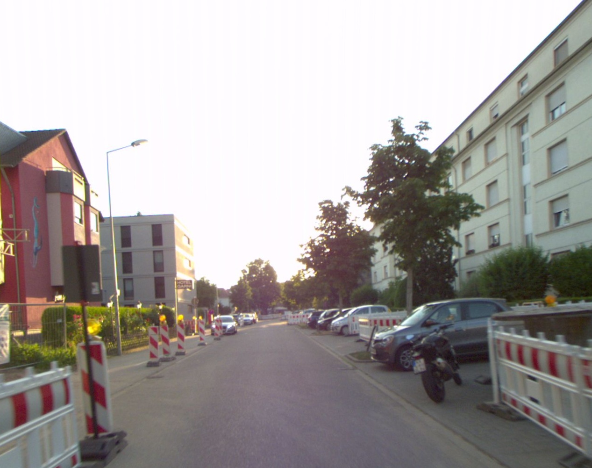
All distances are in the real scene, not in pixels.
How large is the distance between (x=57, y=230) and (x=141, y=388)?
62.5 ft

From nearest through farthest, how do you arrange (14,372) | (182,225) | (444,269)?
1. (14,372)
2. (444,269)
3. (182,225)

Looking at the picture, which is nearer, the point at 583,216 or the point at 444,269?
the point at 583,216

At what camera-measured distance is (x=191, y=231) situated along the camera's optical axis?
5623cm

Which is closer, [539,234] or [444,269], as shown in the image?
[539,234]

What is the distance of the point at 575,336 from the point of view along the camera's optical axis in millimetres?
6154

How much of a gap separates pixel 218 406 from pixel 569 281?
17.0 metres

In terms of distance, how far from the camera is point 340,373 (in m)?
10.5

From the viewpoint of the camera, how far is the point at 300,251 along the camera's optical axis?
26244 millimetres

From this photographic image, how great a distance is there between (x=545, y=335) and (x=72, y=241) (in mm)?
25601

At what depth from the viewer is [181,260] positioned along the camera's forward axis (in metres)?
48.4

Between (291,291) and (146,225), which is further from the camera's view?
(291,291)

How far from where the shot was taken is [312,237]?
2743 cm

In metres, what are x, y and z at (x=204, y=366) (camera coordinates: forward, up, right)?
(12.86, -4.21, -2.97)

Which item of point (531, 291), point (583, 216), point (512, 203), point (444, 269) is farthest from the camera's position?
point (444, 269)

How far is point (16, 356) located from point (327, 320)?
18.5 m

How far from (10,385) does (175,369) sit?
451 centimetres

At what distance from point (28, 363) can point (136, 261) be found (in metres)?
35.9

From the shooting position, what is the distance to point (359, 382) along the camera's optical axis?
9.13 m

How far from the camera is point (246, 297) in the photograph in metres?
76.6

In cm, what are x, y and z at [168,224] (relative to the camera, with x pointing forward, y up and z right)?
(4721, 82, -1422)

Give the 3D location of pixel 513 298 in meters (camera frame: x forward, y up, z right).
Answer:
(19.81, -3.04, 9.76)

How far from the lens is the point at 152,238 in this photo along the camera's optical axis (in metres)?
46.8
